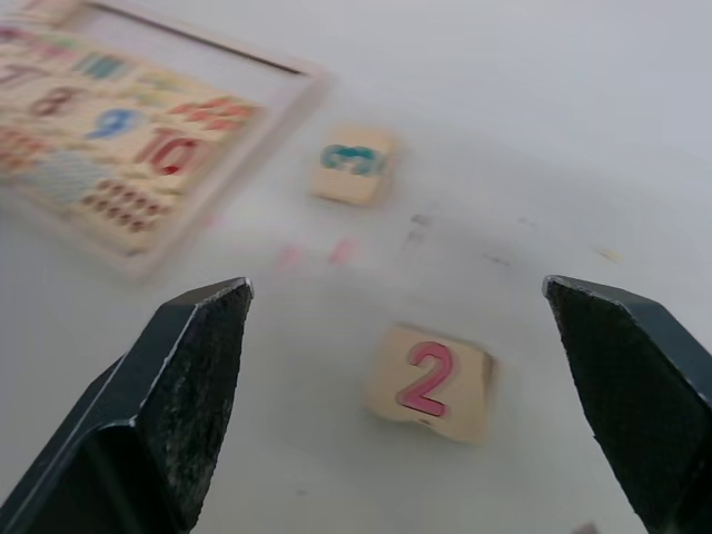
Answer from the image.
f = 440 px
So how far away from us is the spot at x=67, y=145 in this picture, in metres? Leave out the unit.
0.191
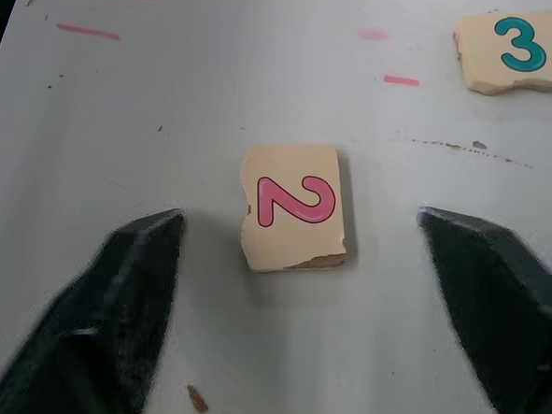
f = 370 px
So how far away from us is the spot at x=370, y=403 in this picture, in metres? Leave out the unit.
0.091
